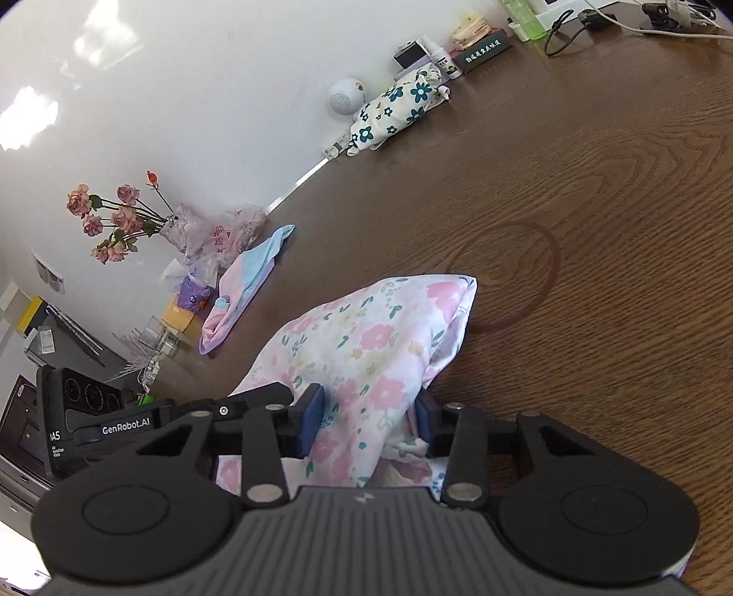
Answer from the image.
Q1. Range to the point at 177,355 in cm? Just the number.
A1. 76.2

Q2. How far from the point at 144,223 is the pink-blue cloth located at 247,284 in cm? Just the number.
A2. 65.0

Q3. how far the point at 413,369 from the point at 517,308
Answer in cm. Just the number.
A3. 7.2

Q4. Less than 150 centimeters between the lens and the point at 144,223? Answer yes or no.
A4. yes

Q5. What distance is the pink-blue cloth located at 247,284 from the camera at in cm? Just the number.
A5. 52.2

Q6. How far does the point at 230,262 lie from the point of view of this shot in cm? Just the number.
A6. 80.4

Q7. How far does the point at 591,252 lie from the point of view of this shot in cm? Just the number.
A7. 13.8

